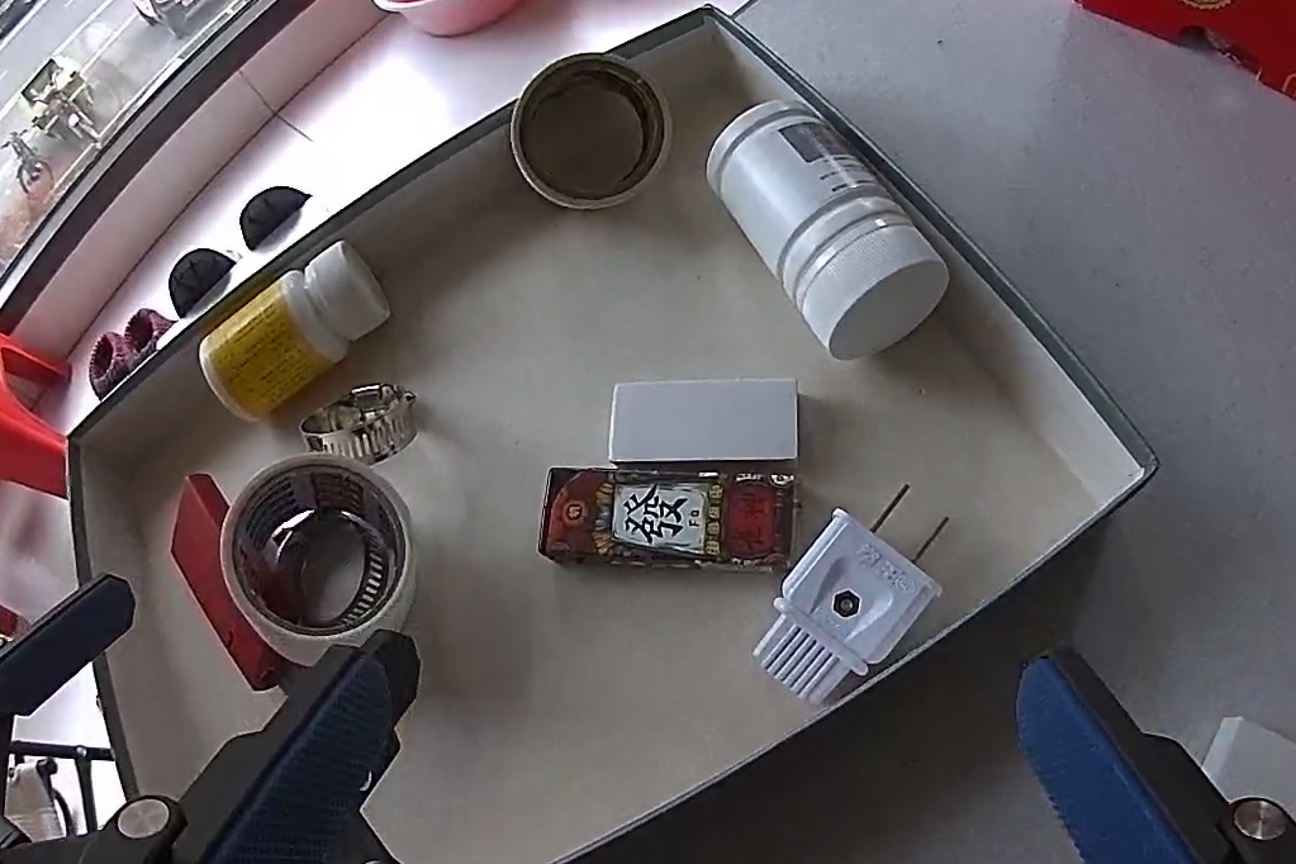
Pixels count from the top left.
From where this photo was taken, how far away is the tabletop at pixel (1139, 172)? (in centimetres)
From the viewpoint of this photo, the tabletop at pixel (1139, 172) is 23.1 centimetres away.
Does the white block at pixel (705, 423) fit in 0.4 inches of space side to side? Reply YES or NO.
NO
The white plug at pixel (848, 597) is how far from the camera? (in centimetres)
In this image, the depth of the white plug at pixel (848, 597) is roughly 17.8 centimetres.
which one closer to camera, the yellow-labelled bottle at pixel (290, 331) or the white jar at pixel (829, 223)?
Of the yellow-labelled bottle at pixel (290, 331) and the white jar at pixel (829, 223), the one in front from the camera's view is the white jar.
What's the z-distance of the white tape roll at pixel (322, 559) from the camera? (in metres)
The camera sees the white tape roll at pixel (322, 559) at a depth of 0.215 metres.
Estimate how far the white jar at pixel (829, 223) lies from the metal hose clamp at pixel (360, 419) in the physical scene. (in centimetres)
distance from the metal hose clamp at pixel (360, 419) to the white jar at pixel (829, 223) is roughly 14.9 centimetres
